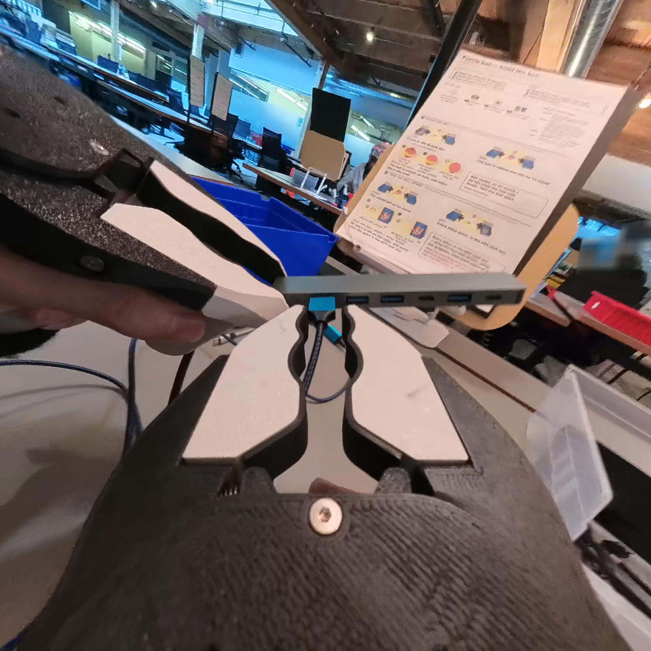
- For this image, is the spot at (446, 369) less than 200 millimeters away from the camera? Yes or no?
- no
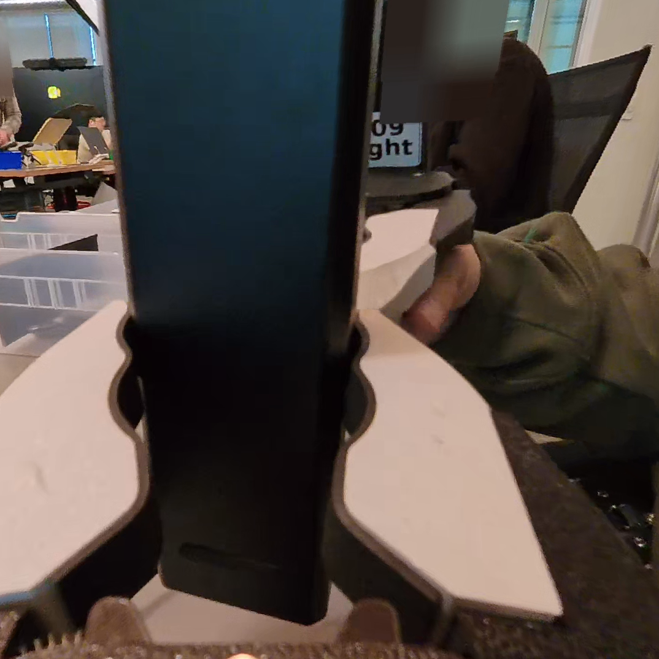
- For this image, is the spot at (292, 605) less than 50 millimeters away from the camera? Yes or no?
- no
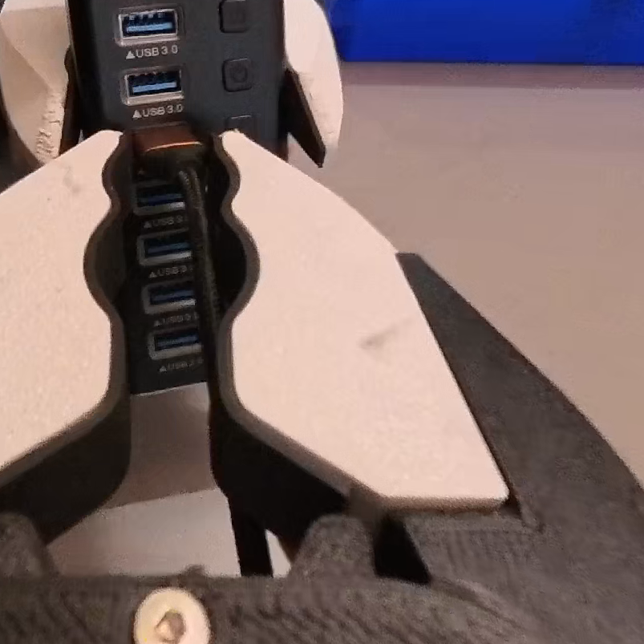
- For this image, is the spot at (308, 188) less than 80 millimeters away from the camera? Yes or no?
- no
